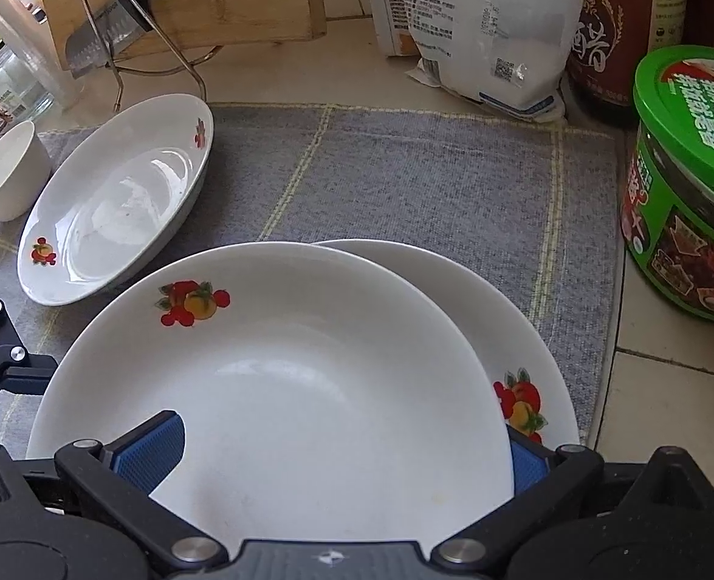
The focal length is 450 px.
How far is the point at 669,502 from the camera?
0.226ft

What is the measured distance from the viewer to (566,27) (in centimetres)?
17.0

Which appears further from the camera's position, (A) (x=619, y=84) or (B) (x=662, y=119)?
(A) (x=619, y=84)

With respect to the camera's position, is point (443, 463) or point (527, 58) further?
point (527, 58)

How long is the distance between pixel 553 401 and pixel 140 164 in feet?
1.043

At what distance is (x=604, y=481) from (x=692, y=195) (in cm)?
10.3

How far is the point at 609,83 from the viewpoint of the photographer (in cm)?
19.4

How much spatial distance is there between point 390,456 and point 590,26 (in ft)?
0.711

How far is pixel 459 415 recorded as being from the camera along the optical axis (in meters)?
0.121

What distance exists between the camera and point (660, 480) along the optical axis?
0.227 feet

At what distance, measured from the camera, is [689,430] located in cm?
14.0

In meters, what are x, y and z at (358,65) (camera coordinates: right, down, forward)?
(0.003, -0.165, 0.304)

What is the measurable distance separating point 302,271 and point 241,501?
0.280 ft

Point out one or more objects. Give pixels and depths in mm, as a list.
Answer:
- plate [285, 384]: 160 mm

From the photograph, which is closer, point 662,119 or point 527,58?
point 662,119

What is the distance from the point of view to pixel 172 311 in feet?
0.534

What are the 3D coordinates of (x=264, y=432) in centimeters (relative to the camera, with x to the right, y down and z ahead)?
(-3.3, 5.1, 15.5)

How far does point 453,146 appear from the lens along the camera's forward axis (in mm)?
238
